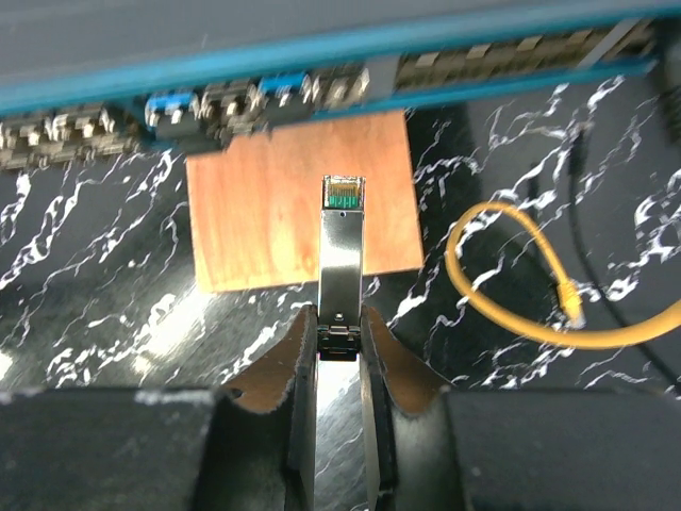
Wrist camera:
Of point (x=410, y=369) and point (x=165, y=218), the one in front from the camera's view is point (x=410, y=369).
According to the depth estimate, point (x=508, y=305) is 15.5 in from the camera.
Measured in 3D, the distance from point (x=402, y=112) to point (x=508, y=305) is 8.3 in.
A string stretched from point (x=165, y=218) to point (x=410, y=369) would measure 16.0 in.
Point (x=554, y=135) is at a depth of 15.6 in.
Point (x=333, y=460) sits 15.8 in from the camera.
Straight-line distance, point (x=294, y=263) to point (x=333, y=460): 7.6 in.
